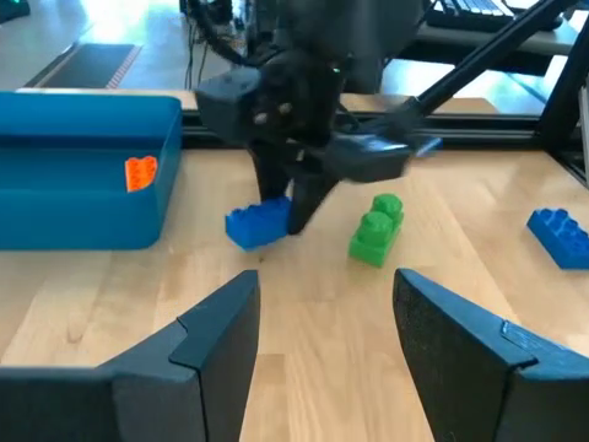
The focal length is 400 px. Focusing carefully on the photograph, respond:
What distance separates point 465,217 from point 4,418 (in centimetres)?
42.3

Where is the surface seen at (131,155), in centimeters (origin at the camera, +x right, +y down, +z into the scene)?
(-18.5, -7.4, 44.8)

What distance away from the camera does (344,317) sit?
0.994ft

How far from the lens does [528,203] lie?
0.435 metres

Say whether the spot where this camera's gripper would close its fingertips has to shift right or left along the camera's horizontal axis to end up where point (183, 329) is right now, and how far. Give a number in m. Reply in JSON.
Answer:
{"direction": "left", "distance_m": 0.029}

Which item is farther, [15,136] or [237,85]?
[15,136]

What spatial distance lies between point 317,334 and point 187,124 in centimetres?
32.6

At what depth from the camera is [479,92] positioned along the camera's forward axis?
0.659m

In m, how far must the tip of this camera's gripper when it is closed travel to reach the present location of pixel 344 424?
0.168

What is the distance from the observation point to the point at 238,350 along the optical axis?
8.2 centimetres

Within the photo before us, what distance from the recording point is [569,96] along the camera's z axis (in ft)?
1.606

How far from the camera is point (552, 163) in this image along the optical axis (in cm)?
50.6

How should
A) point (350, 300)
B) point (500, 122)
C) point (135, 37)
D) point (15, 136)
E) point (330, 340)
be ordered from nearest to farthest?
point (330, 340) < point (350, 300) < point (15, 136) < point (500, 122) < point (135, 37)

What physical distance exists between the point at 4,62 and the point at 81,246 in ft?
11.340

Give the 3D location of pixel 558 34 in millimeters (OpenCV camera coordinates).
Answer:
(454, -319, 686)

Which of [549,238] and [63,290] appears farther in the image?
[549,238]

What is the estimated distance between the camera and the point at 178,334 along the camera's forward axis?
0.230ft

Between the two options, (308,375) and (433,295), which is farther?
(308,375)

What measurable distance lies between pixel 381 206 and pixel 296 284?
0.104m

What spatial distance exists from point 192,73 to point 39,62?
3.801 ft

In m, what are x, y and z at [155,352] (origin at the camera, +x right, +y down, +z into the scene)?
(-0.023, 0.021, 0.064)

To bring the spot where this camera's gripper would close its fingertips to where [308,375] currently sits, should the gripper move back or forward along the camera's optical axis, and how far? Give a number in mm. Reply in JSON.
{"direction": "forward", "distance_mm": 155}

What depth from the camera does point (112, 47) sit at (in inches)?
128.79

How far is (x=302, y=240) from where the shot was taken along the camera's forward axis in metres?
0.367

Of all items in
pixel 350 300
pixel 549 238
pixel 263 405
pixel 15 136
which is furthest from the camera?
pixel 15 136

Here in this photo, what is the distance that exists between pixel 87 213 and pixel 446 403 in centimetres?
30.2

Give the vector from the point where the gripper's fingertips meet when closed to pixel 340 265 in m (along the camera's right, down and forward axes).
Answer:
(0.031, 0.019, 0.235)
